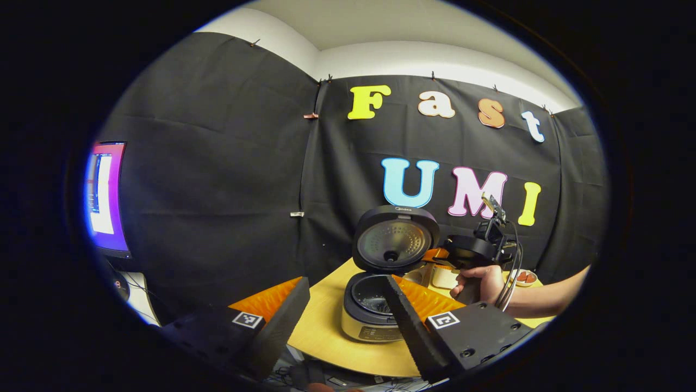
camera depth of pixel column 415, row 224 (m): 0.40
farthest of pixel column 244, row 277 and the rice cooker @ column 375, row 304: pixel column 244, row 277
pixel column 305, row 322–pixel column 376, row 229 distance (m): 0.39
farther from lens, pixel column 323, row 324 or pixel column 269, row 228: pixel column 269, row 228
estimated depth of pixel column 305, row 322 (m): 0.39
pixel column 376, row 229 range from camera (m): 0.43
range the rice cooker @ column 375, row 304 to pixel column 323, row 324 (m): 0.18
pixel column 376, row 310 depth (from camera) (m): 0.43
